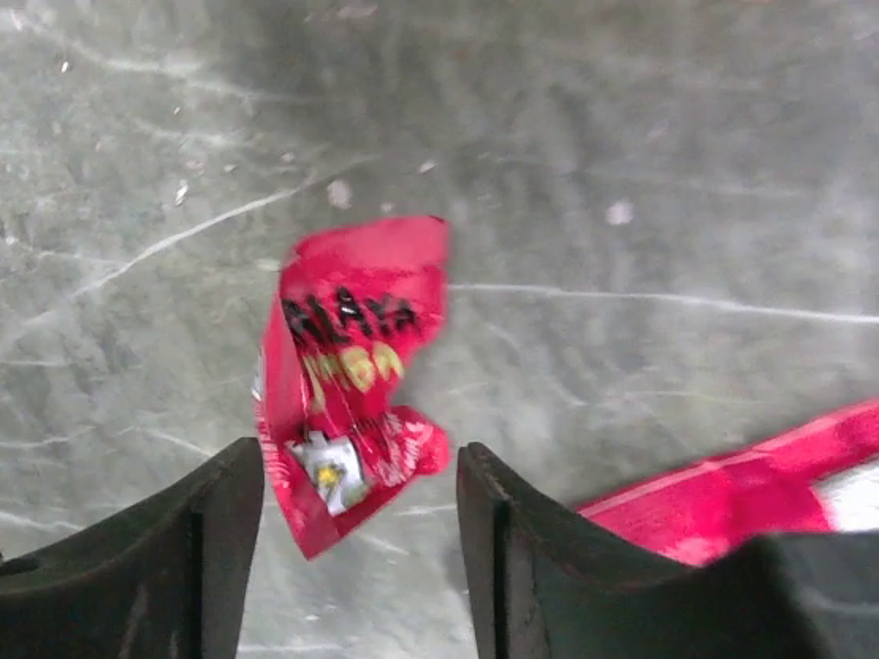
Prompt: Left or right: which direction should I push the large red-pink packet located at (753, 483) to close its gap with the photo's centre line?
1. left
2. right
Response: 1

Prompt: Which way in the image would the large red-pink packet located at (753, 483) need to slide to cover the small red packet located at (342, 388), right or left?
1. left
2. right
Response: 1

